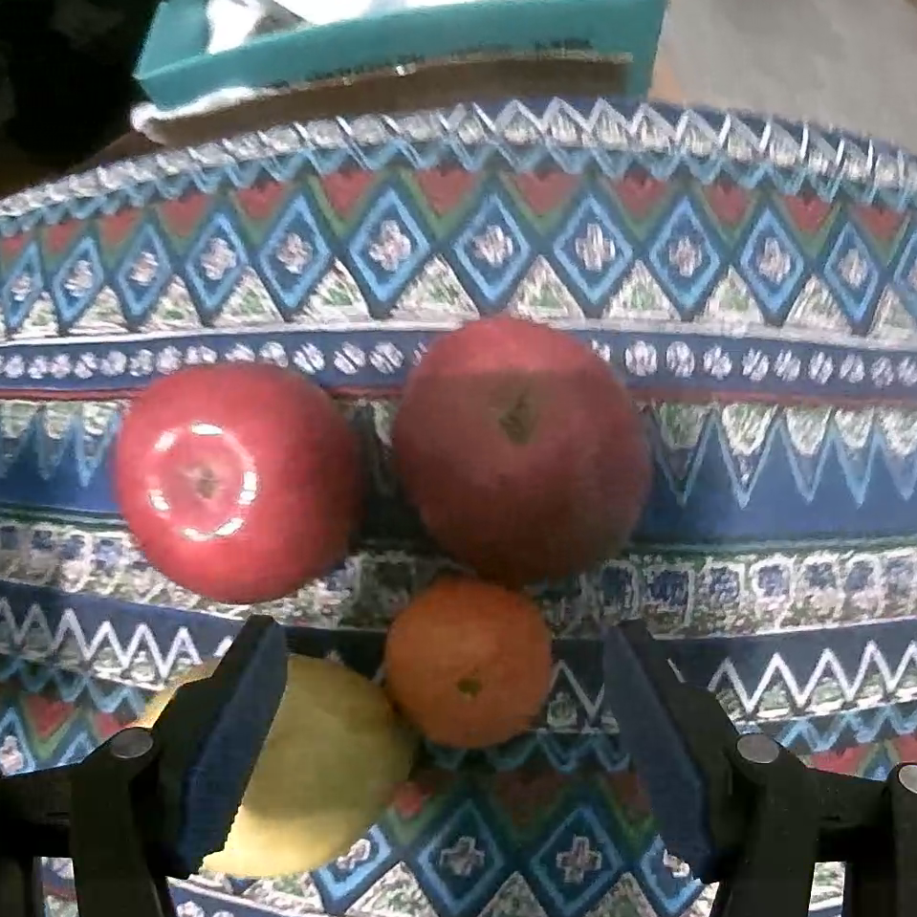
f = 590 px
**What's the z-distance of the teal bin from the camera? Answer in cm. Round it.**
Its depth is about 27 centimetres.

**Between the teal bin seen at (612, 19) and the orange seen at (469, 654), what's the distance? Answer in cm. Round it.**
It's about 37 centimetres.

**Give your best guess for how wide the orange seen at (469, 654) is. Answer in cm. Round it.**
roughly 4 centimetres

